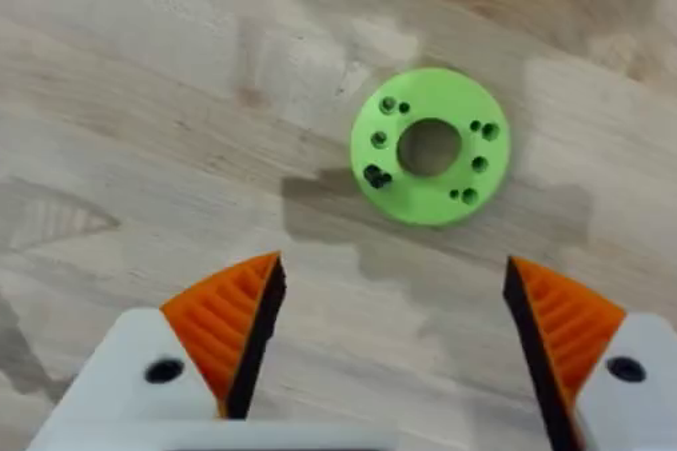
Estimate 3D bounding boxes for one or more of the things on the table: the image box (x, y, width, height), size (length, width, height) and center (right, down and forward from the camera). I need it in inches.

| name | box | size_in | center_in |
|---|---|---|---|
| green round disc | [351, 68, 159, 158] | [3.3, 3.3, 0.8] | [2.0, -1.7, 10.8] |

